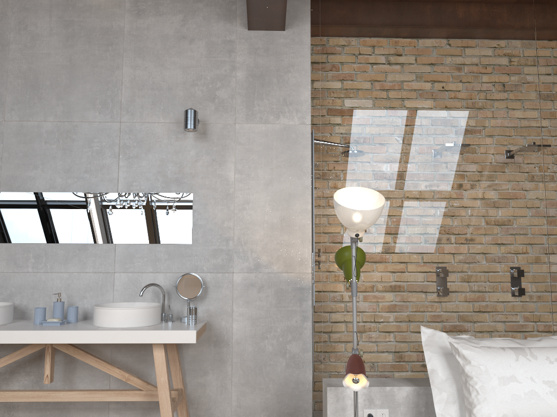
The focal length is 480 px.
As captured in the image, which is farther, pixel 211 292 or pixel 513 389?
pixel 211 292

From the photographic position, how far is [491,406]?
2.26 meters

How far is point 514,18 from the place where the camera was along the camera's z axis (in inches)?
124

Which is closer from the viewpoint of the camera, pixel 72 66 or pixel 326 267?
pixel 326 267

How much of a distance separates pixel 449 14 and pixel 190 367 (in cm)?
299

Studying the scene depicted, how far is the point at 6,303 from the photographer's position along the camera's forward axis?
341cm

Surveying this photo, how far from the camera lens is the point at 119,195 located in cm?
358

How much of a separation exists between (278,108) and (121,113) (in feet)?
3.93

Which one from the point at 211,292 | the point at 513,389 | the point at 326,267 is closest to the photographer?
the point at 513,389

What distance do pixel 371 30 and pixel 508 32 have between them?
0.89m

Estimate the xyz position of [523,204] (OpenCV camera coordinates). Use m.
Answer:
(1.53, -0.03, 3.02)

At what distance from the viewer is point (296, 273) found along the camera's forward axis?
11.7ft

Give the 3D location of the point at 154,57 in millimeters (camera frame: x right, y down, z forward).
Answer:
(-957, -1166, 3713)

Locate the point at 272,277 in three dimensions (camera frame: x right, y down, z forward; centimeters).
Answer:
(-5, 51, 355)

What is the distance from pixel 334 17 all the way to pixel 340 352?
2.11 meters

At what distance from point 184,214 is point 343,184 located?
1.26 metres

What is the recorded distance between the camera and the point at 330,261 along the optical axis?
2944 mm

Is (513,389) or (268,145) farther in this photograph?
(268,145)

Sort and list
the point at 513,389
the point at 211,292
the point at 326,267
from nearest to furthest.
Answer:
the point at 513,389 → the point at 326,267 → the point at 211,292

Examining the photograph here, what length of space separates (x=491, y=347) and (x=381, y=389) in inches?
24.8

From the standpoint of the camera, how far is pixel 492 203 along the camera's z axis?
3013mm

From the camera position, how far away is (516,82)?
3106 mm

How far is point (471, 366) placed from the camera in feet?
7.80
